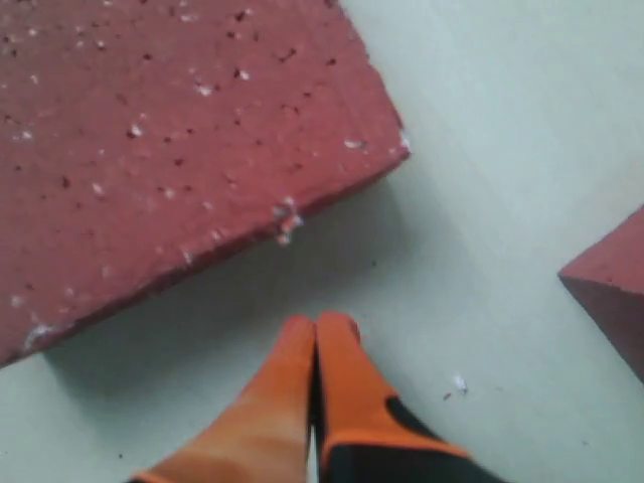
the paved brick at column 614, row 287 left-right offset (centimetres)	right 7
